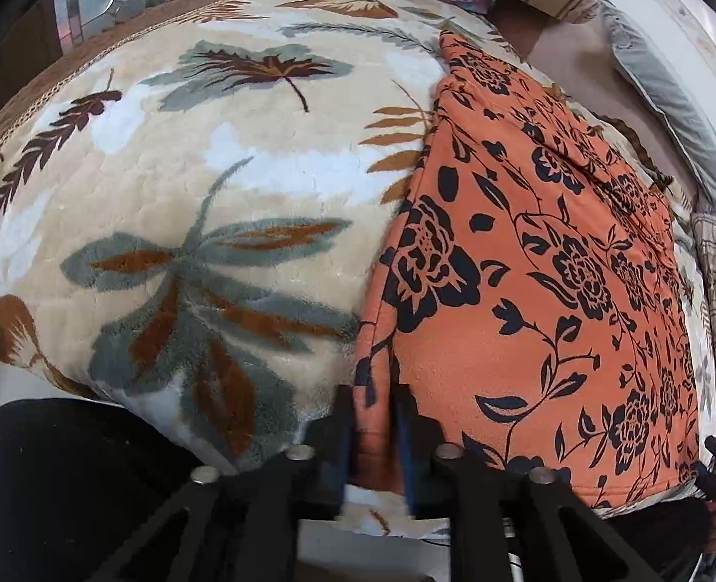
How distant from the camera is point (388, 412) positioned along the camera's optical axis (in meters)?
0.10

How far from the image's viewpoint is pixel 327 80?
19.2 centimetres

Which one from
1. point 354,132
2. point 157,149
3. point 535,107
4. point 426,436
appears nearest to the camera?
point 426,436

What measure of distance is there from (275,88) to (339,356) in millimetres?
180

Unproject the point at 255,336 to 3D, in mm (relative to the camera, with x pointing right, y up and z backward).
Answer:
(-42, -18, -119)

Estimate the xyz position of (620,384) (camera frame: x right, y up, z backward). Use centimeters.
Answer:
(19.5, -6.5, -15.7)

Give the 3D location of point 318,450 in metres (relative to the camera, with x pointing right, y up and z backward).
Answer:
(-0.012, -0.045, -0.078)

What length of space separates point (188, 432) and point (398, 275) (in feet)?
0.38

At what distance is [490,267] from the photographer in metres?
0.16

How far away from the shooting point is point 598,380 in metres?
0.15

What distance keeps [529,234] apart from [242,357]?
0.609 feet

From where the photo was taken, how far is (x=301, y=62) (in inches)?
7.72

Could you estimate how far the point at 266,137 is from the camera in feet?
0.51

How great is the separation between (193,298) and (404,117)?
7.32 inches

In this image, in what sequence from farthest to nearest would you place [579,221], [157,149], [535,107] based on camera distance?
[535,107] → [579,221] → [157,149]

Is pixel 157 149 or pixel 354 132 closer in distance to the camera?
pixel 157 149

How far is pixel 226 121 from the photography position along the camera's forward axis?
5.93 inches

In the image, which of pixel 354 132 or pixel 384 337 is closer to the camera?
pixel 384 337

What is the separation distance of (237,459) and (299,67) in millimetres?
260

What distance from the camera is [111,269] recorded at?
4.37 inches

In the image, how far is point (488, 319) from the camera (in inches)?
5.61

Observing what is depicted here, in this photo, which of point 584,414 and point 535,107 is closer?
point 584,414

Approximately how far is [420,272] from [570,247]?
14.8 cm
